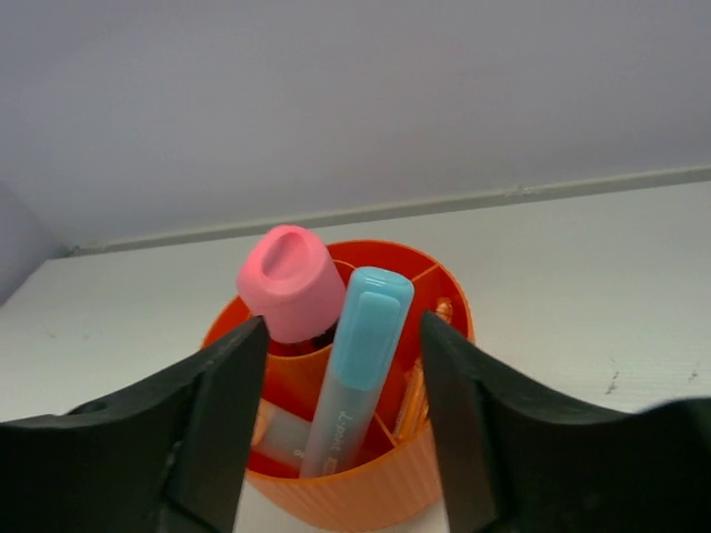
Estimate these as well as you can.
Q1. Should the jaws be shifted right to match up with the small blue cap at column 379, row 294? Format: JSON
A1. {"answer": true}

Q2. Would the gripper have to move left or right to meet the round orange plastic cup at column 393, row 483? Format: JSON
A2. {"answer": "right"}

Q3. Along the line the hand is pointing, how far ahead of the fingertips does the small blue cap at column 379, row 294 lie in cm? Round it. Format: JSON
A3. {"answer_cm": 1}

